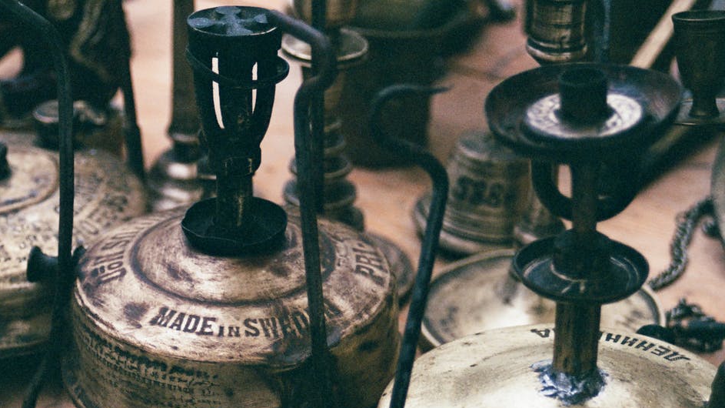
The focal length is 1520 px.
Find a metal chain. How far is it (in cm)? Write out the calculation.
Pixel: (683, 242)
Edges: (657, 289), (708, 197)
Apparent size = sqrt((708 - 657)^2 + (289 - 197)^2) = 105 px
True size ≈ 6.7 cm
Depth = focal length * true size / apparent size = 1520 * 6.7 / 105 = 97.0 cm
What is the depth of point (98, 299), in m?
0.75
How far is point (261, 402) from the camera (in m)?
0.72
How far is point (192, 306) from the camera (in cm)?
73.4
